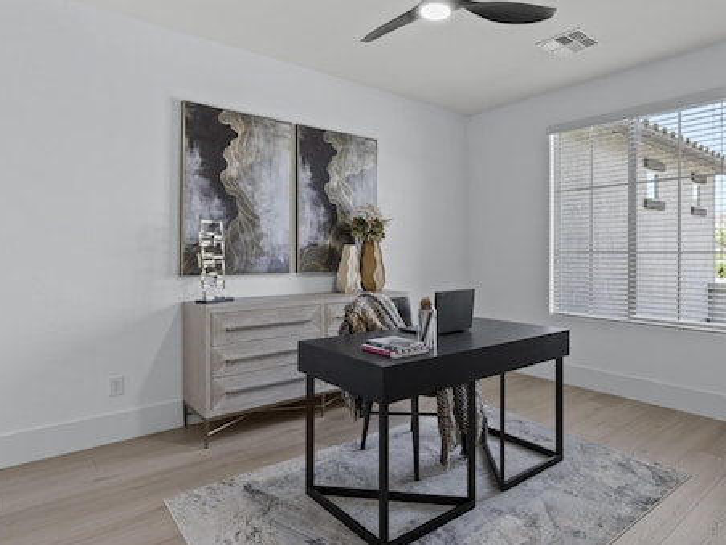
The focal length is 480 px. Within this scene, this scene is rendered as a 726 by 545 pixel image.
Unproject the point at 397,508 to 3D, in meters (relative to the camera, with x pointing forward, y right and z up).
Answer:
(2.22, 0.17, -1.08)

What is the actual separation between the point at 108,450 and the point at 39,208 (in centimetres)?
147

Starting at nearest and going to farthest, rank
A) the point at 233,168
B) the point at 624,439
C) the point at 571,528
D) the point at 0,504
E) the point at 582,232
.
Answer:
the point at 571,528 < the point at 0,504 < the point at 624,439 < the point at 233,168 < the point at 582,232

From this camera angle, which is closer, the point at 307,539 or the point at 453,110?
the point at 307,539

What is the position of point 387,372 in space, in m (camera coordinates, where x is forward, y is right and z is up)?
(1.80, 0.10, -0.37)

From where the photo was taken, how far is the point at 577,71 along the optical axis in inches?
149

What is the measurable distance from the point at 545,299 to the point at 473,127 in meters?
2.01

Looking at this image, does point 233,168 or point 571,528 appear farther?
point 233,168

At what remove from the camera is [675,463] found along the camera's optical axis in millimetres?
2581

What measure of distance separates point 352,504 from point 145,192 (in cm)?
232

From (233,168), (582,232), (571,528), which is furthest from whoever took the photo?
(582,232)

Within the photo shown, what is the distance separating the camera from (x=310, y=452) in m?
2.39

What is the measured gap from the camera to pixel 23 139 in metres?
2.86

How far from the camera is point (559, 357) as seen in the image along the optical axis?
8.47 ft

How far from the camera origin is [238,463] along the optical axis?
2.81m

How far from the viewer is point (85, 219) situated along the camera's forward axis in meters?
3.06

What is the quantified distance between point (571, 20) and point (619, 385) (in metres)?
2.79

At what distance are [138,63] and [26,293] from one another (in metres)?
1.55

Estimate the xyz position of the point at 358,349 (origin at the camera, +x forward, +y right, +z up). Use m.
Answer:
(2.13, -0.01, -0.34)

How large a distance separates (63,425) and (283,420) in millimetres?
1294

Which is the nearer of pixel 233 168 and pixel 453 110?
pixel 233 168

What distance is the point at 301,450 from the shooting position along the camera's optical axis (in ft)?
9.68

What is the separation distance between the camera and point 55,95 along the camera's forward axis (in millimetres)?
2945
